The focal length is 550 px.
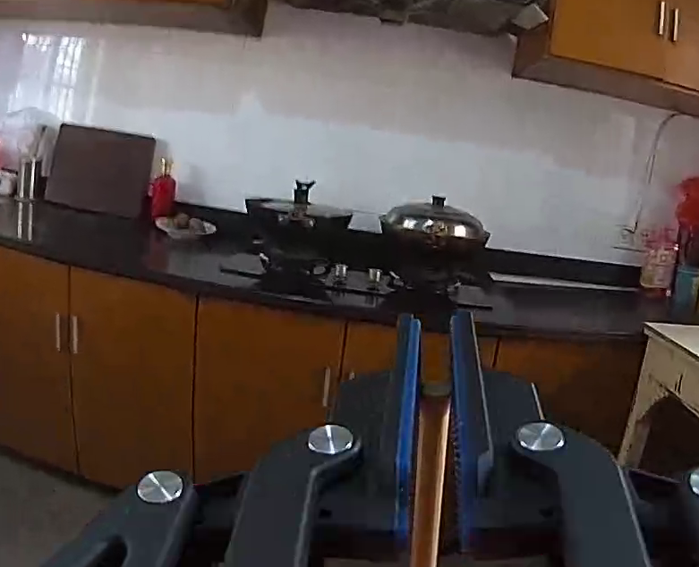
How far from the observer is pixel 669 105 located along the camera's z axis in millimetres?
1615

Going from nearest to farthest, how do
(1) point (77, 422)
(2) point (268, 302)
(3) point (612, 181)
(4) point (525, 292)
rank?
(2) point (268, 302) → (1) point (77, 422) → (4) point (525, 292) → (3) point (612, 181)

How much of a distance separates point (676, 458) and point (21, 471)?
1.902 m

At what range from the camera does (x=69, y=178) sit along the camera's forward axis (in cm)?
177.6

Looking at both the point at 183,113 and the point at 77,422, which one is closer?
the point at 77,422

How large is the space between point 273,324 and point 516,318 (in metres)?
0.606

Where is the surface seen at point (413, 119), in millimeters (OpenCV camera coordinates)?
(205, -540, 1759)

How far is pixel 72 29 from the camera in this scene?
1763 millimetres

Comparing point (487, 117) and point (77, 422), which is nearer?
point (77, 422)

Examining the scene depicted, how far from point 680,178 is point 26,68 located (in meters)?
2.567

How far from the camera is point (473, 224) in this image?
4.917 feet

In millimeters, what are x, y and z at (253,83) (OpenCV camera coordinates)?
(-338, -659, 1763)

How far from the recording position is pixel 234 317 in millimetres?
1337

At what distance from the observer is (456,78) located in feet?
5.658

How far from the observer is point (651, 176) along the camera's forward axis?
1756 mm

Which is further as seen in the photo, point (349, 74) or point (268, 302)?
point (349, 74)

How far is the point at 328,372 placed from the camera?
4.446ft

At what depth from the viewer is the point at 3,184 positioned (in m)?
1.768

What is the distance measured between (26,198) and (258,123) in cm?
93.2

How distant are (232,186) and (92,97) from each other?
0.654 m

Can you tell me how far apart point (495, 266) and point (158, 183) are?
1173 mm

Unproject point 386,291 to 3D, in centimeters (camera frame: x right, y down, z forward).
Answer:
(9.5, 2.0, 143.8)

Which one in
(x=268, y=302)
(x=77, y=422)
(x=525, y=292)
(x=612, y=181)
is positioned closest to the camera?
(x=268, y=302)
